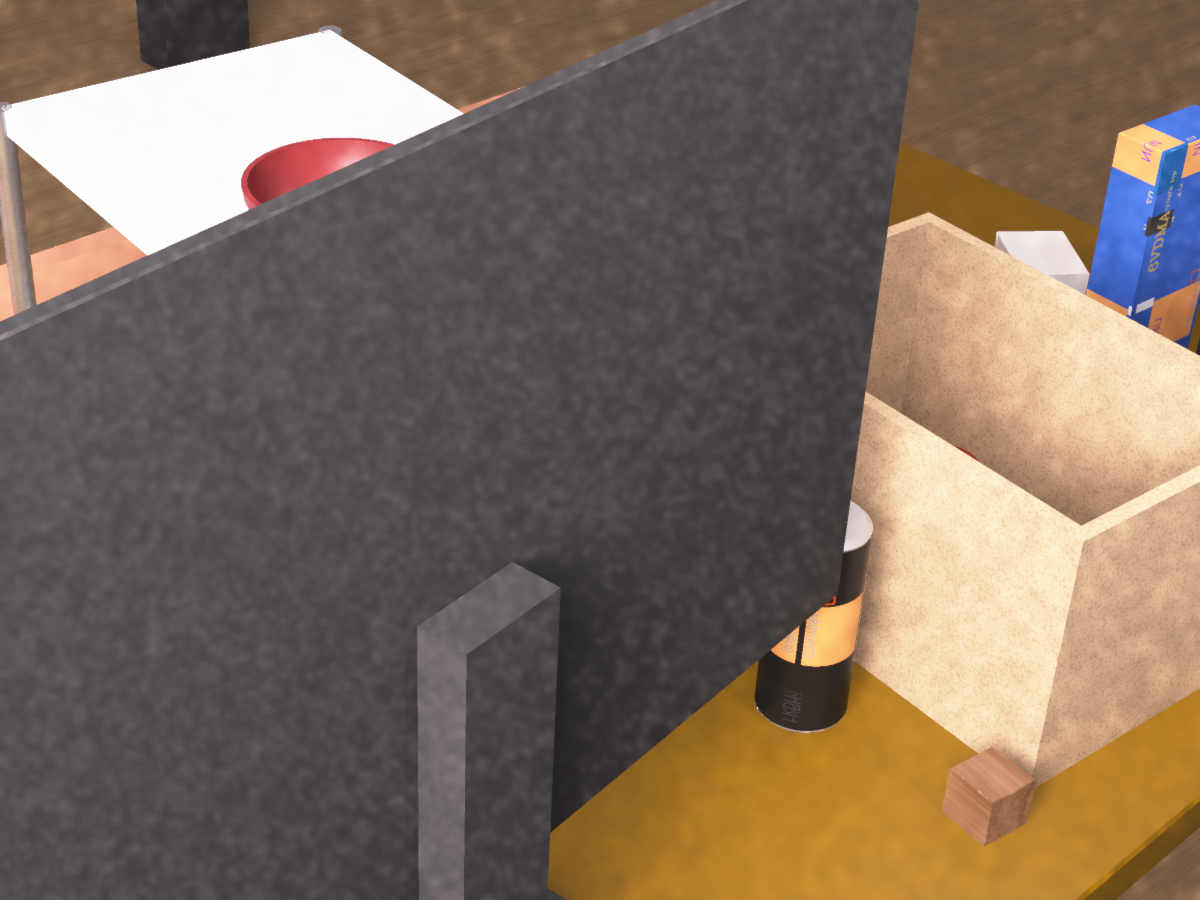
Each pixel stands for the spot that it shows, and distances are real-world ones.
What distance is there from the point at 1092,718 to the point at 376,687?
510 millimetres

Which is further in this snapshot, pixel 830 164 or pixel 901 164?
pixel 901 164

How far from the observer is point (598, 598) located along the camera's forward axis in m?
0.884

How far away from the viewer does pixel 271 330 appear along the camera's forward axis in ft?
2.126

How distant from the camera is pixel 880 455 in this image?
1.135 meters

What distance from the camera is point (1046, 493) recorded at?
1.314 metres

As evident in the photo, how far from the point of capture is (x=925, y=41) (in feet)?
13.615

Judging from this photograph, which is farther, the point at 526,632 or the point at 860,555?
the point at 860,555

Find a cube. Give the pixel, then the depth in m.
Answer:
(988, 796), 1.074 m

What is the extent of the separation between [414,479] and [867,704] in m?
0.511

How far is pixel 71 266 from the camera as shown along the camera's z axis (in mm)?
1302

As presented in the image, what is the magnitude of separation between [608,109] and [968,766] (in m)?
0.491

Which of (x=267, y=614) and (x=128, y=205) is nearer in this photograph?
(x=267, y=614)

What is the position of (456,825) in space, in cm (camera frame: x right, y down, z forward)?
(-5.7, 14.9, 81.7)

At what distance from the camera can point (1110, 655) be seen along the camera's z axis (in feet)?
3.647

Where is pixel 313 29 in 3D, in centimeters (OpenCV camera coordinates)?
(-56.7, -83.2, 405.9)

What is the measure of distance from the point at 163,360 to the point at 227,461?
0.172 feet

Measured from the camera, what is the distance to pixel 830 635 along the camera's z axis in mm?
1115
